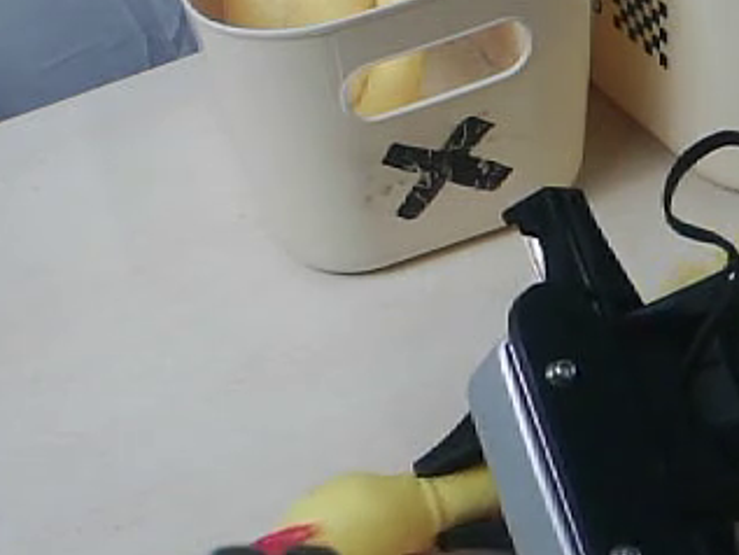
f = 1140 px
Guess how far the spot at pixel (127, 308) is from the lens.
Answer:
55.5 cm
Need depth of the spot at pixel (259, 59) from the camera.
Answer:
45.3 cm
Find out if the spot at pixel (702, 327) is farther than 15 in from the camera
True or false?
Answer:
false
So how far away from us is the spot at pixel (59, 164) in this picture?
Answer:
65.1 cm
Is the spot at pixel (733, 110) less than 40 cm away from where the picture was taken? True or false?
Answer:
false
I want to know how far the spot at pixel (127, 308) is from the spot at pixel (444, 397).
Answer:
16.9 cm
